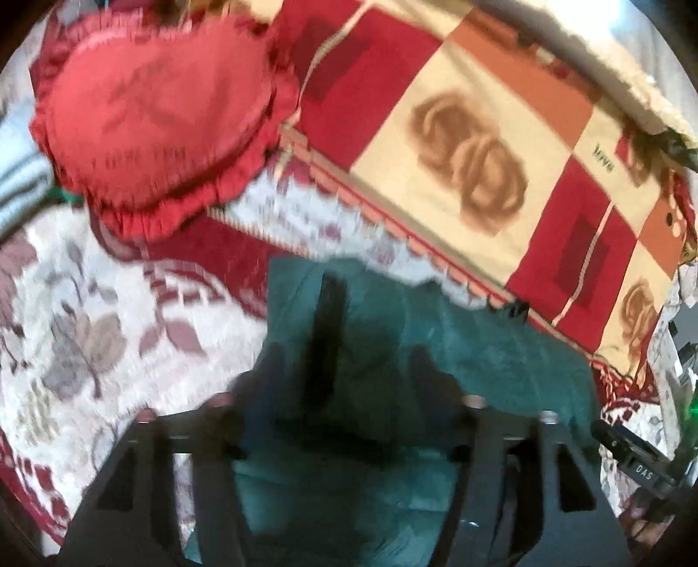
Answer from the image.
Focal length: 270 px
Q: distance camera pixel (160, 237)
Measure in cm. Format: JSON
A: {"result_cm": 29.7}
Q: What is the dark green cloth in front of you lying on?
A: A white fabric with a leafy floral pattern
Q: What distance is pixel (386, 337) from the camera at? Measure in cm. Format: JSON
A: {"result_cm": 21.5}
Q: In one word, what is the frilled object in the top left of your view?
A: Cushion
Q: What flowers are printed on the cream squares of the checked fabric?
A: Brown roses
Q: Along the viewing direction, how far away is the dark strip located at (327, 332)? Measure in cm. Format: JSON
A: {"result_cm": 20.7}
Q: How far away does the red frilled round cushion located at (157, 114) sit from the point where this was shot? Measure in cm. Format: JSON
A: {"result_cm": 21.9}
